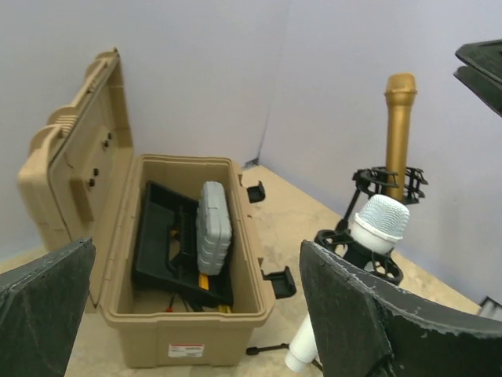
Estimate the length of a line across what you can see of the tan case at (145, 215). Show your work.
True size ≈ 43.7 cm
Opposite edges: (64, 107), (245, 348)
Size in pixels = √((245 - 64)² + (348 - 107)²) = 301 px
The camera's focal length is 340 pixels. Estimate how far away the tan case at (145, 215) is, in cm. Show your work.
Distance = focal length · true size / size in pixels = 340 · 43.7 / 301 = 49.4 cm
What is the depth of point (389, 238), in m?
0.328
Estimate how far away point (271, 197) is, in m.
1.011
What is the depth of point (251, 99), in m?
1.010
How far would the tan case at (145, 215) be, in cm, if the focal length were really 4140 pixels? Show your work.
Distance = focal length · true size / size in pixels = 4140 · 43.7 / 301 = 601.1 cm
